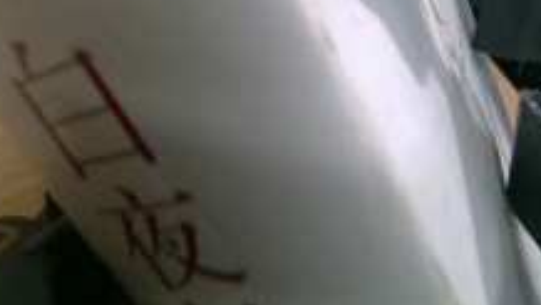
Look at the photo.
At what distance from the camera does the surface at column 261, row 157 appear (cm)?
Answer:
It's roughly 5.4 cm from the lens.
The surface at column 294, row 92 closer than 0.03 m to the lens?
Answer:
No
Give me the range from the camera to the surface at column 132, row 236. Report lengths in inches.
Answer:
2.5 in or so.
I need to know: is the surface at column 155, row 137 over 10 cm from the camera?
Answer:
No
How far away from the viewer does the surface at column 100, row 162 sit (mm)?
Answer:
58 mm, roughly.
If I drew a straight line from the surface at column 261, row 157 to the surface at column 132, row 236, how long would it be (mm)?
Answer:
Roughly 20 mm.
